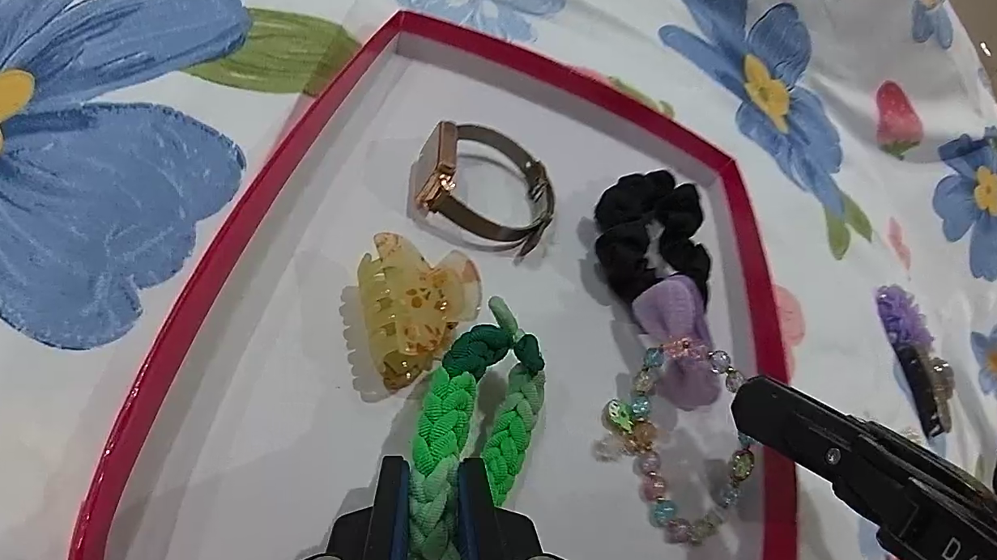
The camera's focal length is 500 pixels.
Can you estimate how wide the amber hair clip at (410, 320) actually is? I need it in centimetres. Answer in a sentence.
The real width of the amber hair clip at (410, 320) is roughly 3.1 cm.
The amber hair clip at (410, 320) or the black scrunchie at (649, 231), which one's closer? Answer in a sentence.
Out of the black scrunchie at (649, 231) and the amber hair clip at (410, 320), closest to the camera is the amber hair clip.
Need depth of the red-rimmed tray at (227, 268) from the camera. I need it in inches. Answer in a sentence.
Seen from the camera, the red-rimmed tray at (227, 268) lies at a depth of 5.5 in.
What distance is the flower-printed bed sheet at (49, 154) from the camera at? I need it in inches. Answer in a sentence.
From the viewpoint of this photo, the flower-printed bed sheet at (49, 154) is 5.3 in away.
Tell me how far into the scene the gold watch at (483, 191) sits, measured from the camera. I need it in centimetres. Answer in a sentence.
The gold watch at (483, 191) is at a depth of 20.2 cm.
